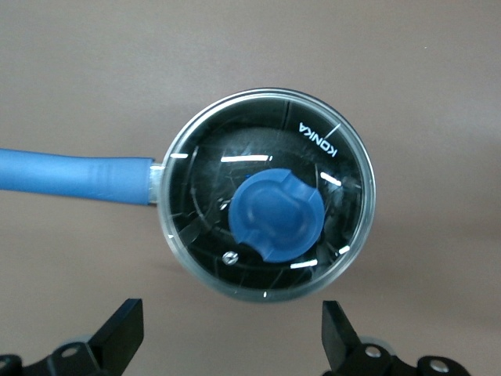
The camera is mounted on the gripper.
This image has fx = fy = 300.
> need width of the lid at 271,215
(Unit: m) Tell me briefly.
roughly 0.168 m
